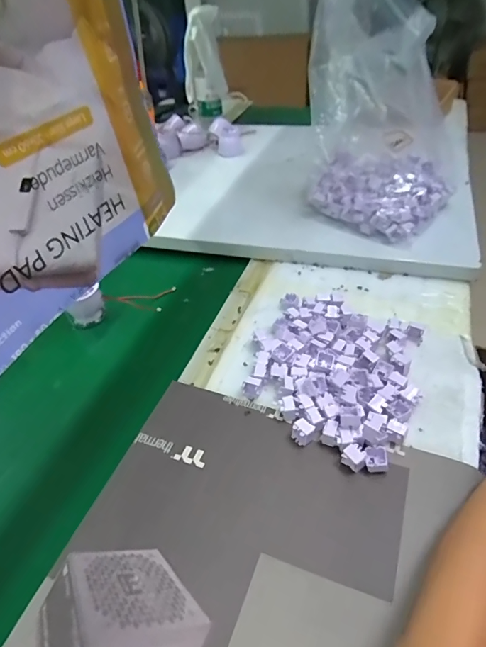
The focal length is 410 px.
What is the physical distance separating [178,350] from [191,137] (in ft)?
2.010

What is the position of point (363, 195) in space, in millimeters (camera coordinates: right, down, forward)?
(199, -209, 669)

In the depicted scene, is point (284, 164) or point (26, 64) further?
point (284, 164)

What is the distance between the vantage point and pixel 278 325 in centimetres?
55.3

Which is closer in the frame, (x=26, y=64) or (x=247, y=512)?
(x=26, y=64)

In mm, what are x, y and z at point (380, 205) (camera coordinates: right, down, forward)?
(218, -186, 642)

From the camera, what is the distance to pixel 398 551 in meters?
0.341

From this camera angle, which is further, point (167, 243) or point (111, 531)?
point (167, 243)

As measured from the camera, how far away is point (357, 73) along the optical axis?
0.657 m

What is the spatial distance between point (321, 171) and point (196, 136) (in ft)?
1.335

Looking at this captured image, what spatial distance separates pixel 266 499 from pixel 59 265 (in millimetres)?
278

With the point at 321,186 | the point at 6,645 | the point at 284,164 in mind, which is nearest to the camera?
the point at 6,645

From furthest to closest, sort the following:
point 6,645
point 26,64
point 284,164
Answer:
point 284,164
point 6,645
point 26,64

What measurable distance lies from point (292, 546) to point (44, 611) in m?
0.210

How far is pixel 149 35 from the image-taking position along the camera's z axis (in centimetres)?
114.2

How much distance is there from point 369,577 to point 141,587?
189mm

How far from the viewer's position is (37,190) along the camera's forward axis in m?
0.238

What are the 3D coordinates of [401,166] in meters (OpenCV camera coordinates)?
(0.270, -0.267, 0.690)

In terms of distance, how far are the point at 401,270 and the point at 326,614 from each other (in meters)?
0.467

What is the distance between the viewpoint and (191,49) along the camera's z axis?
3.263ft

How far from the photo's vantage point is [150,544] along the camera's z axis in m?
0.370

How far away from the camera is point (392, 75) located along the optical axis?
626mm

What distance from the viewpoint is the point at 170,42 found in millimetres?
1188
